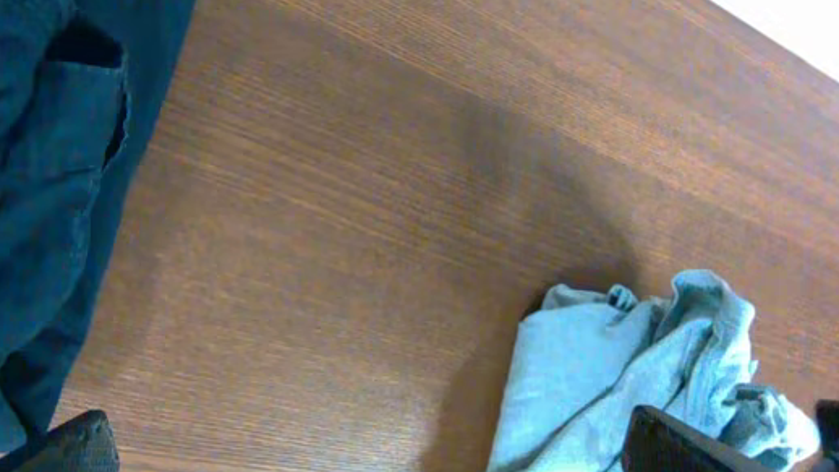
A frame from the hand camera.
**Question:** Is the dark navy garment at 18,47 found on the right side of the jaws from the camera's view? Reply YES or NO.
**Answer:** NO

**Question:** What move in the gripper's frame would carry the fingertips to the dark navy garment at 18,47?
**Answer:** 11.8 cm left / 5.7 cm up / 11.4 cm forward

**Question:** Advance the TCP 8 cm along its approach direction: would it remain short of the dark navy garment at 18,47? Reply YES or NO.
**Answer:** YES

